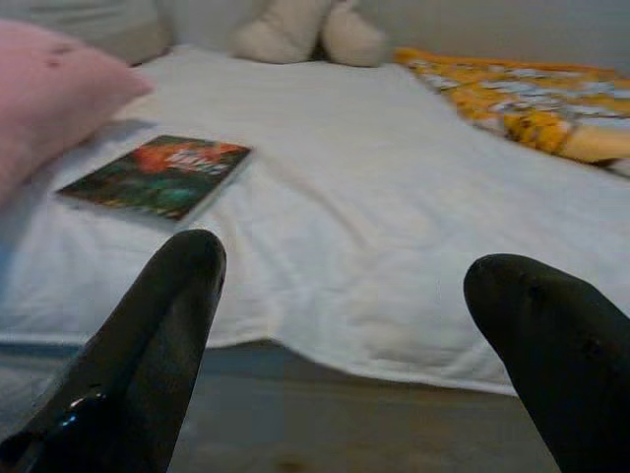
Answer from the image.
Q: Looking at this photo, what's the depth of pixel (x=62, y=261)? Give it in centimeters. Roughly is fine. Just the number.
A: 36
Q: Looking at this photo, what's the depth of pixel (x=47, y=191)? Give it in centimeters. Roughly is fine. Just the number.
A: 41
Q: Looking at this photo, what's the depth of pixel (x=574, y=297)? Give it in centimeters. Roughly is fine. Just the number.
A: 7
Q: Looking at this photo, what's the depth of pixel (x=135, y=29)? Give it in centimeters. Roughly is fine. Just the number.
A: 99
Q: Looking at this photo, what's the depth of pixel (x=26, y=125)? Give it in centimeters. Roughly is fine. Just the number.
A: 38
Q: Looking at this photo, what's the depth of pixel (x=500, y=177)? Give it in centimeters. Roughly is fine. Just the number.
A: 54
